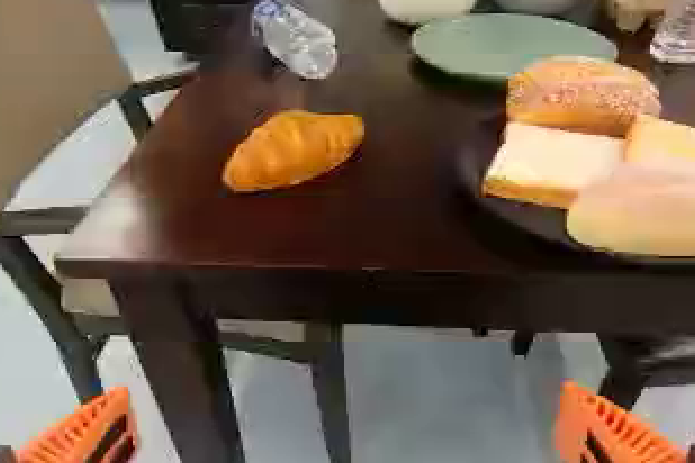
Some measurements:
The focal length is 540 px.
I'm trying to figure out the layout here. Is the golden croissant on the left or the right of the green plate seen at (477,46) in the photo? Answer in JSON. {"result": "left"}
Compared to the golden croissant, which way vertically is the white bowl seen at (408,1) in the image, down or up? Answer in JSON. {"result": "up"}
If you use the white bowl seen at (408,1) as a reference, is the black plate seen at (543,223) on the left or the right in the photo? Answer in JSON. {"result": "right"}
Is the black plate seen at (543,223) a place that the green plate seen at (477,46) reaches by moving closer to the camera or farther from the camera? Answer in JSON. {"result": "closer"}
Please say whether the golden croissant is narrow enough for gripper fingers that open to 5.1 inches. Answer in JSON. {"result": true}
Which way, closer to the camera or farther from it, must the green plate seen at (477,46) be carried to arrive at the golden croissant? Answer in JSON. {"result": "closer"}
